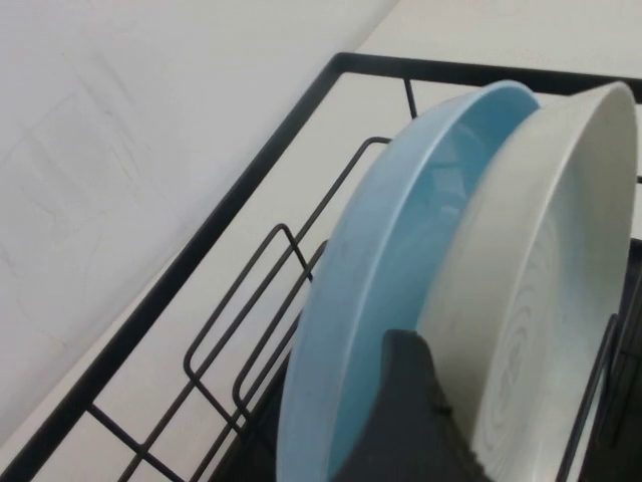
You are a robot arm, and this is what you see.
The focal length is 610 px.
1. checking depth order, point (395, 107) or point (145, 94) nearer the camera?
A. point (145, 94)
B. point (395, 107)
A
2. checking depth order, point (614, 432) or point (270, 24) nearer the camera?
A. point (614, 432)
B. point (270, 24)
A
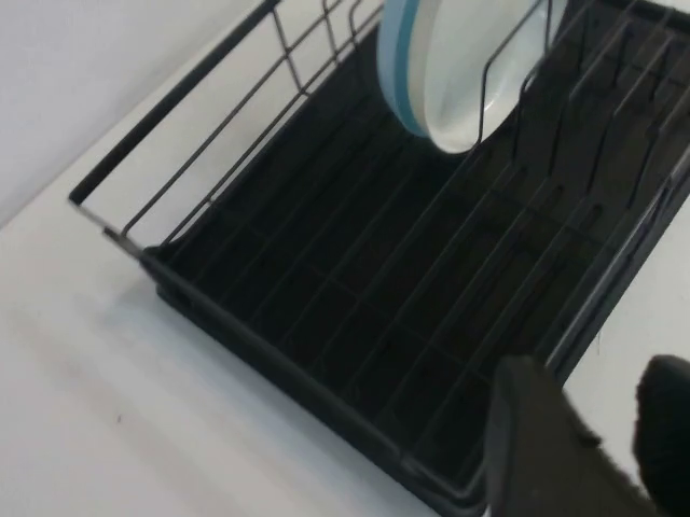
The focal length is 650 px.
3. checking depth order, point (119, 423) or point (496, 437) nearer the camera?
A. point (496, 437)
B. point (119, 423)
A
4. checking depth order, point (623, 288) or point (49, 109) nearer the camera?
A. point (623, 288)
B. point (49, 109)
A
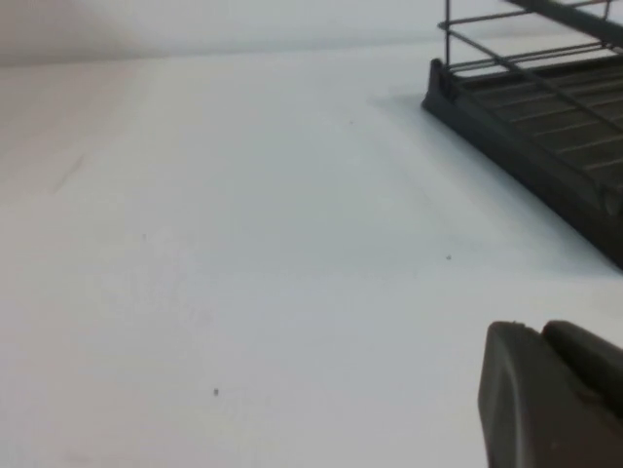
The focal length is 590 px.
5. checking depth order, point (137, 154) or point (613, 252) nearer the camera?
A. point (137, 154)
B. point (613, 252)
B
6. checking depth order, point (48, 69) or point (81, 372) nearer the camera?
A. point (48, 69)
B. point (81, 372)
B
